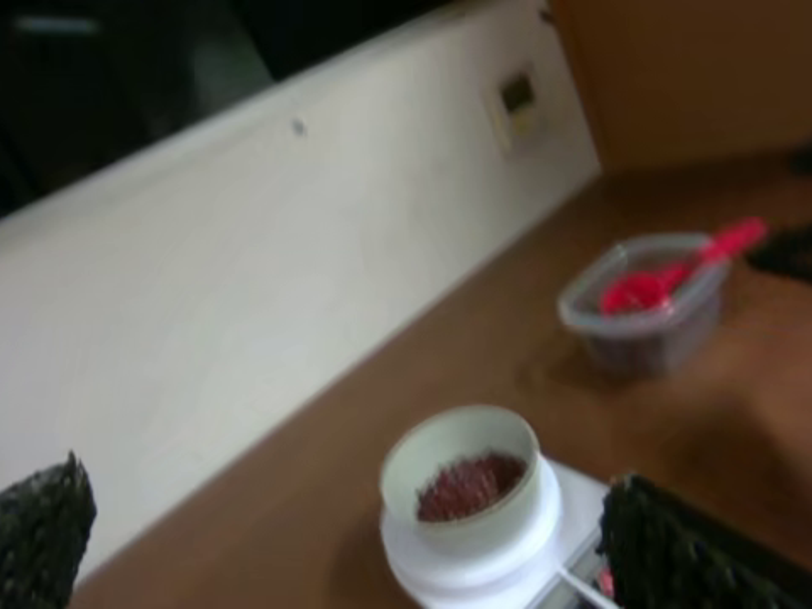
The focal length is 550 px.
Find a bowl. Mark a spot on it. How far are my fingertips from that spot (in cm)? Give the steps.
Where the fingertips would meet: pixel (352, 500), depth ≈ 9.5 cm
Bowl: pixel (471, 430), depth ≈ 45.1 cm
Forward = object depth − fingertip depth = 45.1 − 9.5 = 35.6 cm
Right of the fingertips ≈ 9.4 cm
Down from the fingertips ≈ 6.8 cm
Straight-line distance = √(forward² + right² + down²) = √(35.6² + 9.4² + 6.8²) = 37.4 cm
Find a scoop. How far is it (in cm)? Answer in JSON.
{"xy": [640, 293], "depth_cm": 54.0}
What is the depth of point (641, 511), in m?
0.087
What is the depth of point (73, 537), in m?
0.088
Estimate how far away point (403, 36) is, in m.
0.825
